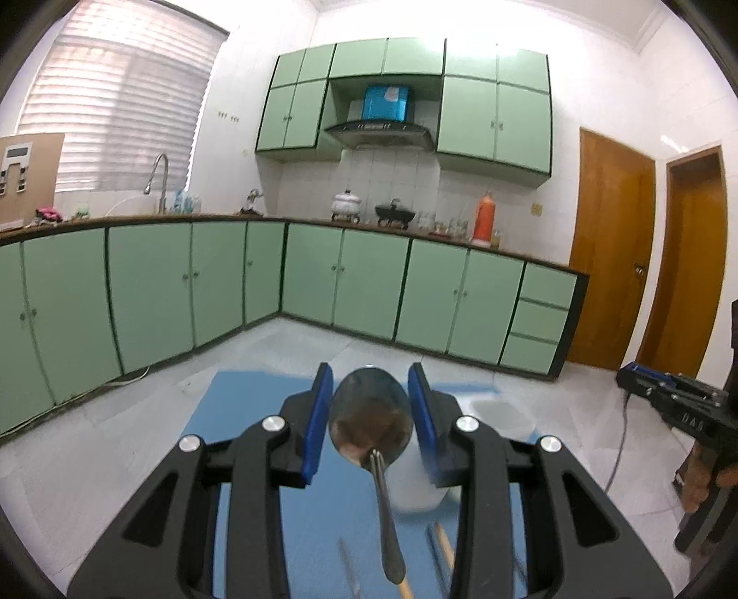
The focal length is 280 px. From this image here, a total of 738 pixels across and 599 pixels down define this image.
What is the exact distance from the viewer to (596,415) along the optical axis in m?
1.256

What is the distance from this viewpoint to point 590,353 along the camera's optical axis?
6.548ft

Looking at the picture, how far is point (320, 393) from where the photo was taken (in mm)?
96

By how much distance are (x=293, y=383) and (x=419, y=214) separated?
1.713 meters

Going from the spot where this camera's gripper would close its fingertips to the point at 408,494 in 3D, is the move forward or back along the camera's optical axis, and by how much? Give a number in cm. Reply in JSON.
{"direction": "forward", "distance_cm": 12.1}

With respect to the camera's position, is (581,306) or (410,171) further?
(410,171)

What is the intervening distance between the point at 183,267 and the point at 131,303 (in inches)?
13.82

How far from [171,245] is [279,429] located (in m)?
1.464

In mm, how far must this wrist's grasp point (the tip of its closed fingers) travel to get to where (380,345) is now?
1896

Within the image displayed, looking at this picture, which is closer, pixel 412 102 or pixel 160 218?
pixel 160 218

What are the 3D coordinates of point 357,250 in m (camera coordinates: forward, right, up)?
(1.911, -0.097, 0.358)

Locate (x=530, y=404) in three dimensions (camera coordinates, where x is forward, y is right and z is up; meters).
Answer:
(1.405, 0.936, -0.597)

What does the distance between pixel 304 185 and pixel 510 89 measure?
2.027 m

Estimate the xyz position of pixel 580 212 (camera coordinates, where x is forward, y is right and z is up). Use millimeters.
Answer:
(1797, 1730, 758)

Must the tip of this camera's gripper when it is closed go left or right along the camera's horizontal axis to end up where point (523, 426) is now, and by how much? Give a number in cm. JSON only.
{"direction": "right", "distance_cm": 16.8}

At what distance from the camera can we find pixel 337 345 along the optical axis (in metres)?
1.898

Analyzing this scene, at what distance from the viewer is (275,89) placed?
1.946 metres

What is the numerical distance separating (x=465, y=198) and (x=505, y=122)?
0.754m

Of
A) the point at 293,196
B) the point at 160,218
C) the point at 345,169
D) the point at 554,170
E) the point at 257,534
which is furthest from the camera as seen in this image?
the point at 293,196

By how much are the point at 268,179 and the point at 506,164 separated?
2093 mm

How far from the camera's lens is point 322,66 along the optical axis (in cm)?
176.4

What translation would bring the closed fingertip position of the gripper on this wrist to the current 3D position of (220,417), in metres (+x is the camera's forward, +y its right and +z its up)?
(0.232, -0.229, -0.139)

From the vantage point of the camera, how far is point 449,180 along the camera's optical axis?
6.943 ft

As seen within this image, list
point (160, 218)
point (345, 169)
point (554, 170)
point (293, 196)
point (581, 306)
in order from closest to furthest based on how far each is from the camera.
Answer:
point (160, 218)
point (581, 306)
point (554, 170)
point (345, 169)
point (293, 196)

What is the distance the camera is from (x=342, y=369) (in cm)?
160.5

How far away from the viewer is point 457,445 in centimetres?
7.0

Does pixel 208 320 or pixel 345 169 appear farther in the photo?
pixel 345 169
